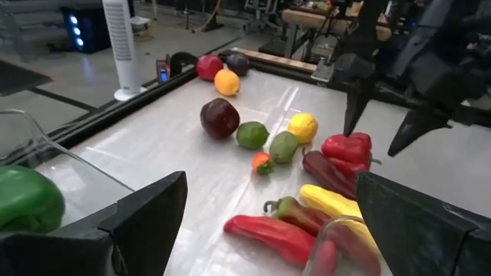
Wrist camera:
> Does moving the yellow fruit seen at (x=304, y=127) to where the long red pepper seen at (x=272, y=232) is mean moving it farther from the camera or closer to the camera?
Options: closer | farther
closer
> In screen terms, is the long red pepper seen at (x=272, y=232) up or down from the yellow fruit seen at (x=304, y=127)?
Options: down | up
down
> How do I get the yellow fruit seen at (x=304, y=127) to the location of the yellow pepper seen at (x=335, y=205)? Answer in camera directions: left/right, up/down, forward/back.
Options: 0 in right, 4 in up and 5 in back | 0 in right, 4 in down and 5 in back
0 in right, 4 in down and 5 in back
